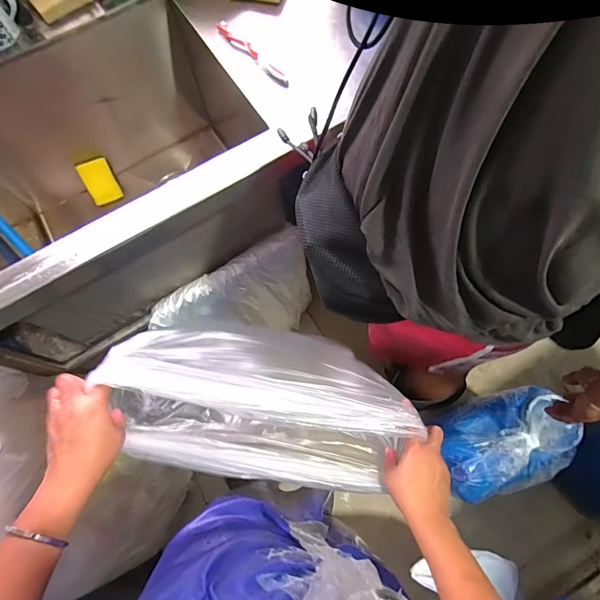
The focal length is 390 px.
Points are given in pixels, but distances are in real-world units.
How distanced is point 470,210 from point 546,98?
8.4 cm

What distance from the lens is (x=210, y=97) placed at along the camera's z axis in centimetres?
99.6

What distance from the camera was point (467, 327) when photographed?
36.6 centimetres

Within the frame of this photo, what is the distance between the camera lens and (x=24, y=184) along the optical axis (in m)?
0.95

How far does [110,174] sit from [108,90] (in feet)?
0.71

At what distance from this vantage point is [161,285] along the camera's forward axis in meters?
0.82

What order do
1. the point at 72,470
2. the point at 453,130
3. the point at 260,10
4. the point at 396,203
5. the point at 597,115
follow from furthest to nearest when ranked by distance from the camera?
the point at 260,10, the point at 72,470, the point at 396,203, the point at 453,130, the point at 597,115

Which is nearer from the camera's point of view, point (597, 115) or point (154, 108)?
point (597, 115)

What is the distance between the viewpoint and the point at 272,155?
60.3 centimetres

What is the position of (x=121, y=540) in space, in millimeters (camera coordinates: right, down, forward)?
(-358, 483, 778)

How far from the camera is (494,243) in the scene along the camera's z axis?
0.30 m

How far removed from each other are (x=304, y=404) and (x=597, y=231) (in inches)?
14.35

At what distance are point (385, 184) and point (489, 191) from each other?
99 millimetres

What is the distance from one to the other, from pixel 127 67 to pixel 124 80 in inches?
1.28

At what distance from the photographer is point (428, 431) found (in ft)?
1.78

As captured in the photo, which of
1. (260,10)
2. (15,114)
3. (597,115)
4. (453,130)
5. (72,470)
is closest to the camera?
(597,115)

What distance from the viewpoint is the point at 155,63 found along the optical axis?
3.373 ft

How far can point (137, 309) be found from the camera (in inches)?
33.55

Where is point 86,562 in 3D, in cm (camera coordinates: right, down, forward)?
(-39.1, 48.1, 70.9)

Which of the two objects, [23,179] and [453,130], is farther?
[23,179]

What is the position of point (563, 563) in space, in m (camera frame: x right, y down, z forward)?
(0.775, 0.773, 1.136)

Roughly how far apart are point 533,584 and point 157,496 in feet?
3.74
